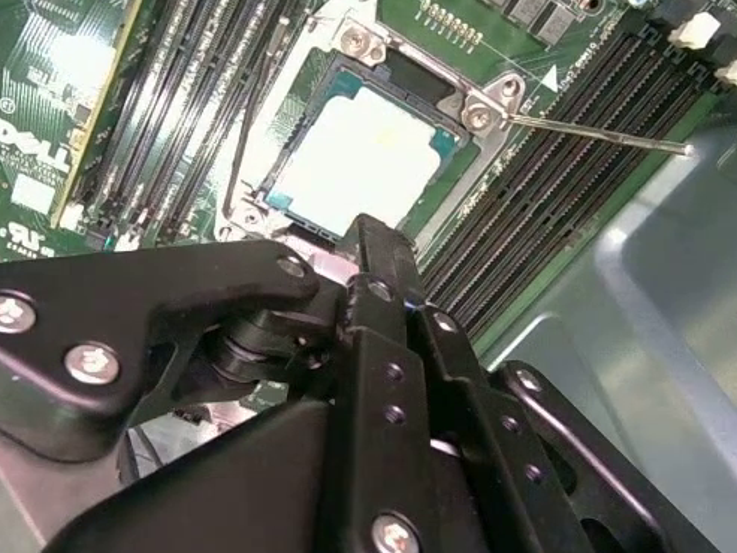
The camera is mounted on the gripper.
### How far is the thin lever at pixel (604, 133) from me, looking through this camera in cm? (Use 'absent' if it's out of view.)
20.0

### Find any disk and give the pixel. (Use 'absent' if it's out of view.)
absent

